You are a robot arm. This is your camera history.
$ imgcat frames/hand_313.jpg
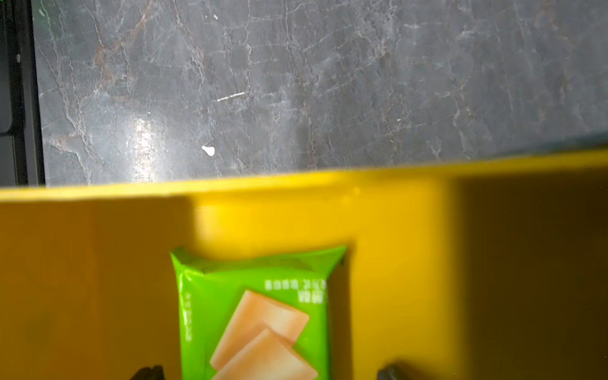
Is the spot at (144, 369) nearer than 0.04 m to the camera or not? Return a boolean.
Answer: False
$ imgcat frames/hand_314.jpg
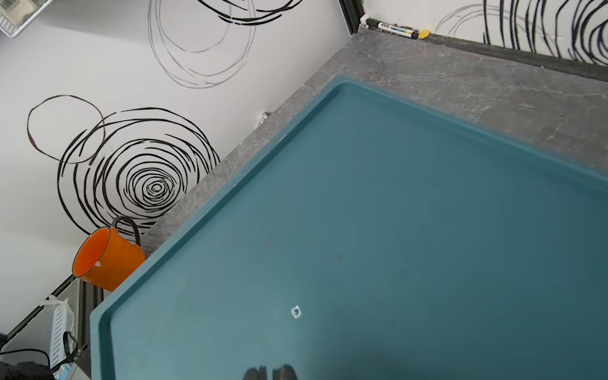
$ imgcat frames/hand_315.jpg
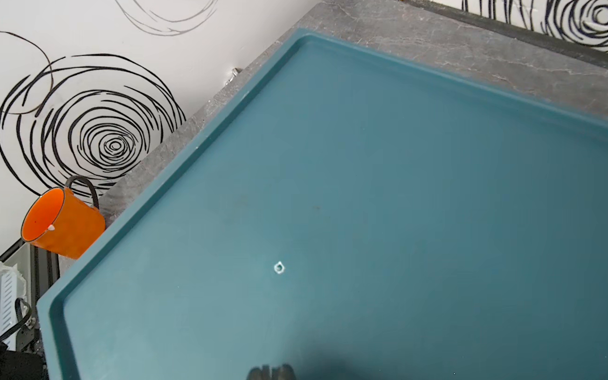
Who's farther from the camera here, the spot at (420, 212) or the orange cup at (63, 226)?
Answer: The orange cup at (63, 226)
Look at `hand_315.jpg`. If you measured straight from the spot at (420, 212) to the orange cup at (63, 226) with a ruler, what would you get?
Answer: 0.514 m
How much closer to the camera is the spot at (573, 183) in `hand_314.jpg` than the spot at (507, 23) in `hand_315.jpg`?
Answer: 0.352 m
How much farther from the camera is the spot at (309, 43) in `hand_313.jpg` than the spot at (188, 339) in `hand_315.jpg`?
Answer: 0.138 m
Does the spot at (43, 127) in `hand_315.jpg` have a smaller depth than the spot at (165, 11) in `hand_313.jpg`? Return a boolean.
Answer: False
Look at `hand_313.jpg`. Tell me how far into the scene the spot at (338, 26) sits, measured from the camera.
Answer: 0.254 m
